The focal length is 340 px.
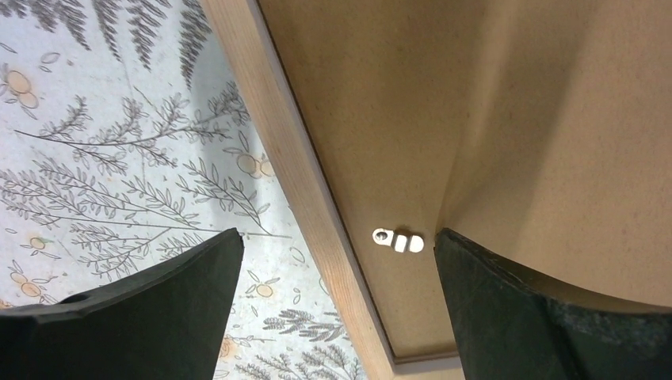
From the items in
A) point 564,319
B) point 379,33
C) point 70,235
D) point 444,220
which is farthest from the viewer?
point 70,235

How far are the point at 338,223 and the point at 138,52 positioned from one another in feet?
0.356

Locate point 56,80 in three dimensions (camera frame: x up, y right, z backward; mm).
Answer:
(49, -122, -147)

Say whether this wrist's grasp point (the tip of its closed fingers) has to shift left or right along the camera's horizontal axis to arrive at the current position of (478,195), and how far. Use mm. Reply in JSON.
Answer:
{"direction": "right", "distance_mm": 58}

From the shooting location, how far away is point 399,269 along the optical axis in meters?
0.161

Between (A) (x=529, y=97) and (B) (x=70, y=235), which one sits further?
(B) (x=70, y=235)

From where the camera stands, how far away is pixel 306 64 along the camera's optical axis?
0.406ft

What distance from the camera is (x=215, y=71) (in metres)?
0.139

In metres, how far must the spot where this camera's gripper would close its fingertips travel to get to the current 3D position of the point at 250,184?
0.049

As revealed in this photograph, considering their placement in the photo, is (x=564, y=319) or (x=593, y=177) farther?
(x=593, y=177)

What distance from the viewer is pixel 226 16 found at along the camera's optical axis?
111 millimetres

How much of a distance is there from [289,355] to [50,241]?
0.154 m

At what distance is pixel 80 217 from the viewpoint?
0.592 feet

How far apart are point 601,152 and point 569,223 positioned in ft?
0.105

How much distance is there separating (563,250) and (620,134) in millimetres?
53

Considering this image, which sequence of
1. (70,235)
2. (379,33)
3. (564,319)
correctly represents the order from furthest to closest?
(70,235)
(379,33)
(564,319)

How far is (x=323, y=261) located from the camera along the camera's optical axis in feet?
0.501

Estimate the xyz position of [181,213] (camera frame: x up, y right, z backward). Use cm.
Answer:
(-1.0, -8.0, -17.3)

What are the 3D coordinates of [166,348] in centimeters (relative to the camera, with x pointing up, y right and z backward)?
(-3.9, -4.3, -8.5)

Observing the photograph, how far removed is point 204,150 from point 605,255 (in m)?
0.184

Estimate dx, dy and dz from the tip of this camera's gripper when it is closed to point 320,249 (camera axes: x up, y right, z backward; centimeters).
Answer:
(-0.6, -0.7, 0.0)

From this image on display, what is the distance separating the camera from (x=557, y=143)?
12.7 centimetres

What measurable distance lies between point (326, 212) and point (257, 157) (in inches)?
1.65

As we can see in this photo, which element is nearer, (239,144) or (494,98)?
(494,98)

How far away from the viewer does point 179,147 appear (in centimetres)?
15.6

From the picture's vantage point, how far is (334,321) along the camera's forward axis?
0.650 ft

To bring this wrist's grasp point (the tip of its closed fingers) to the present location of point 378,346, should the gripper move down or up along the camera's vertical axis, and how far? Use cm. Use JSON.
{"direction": "down", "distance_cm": 6.0}
